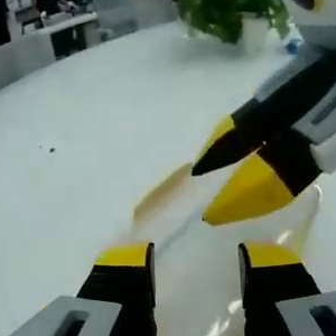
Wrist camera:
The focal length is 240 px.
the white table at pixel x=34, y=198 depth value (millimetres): 297
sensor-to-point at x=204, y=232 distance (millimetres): 234
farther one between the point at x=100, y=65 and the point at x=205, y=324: point at x=100, y=65
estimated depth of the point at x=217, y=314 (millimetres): 172
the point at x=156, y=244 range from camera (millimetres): 233
